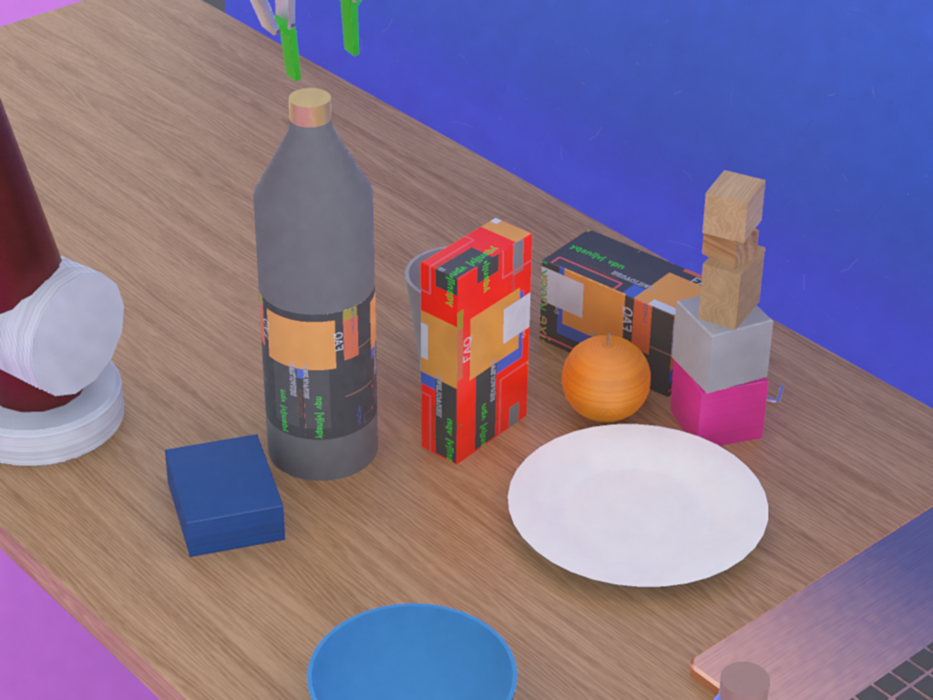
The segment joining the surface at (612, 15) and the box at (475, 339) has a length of 0.5 m.
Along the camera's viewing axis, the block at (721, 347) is 1.6 m out.
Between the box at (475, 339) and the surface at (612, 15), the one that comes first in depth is the box at (475, 339).
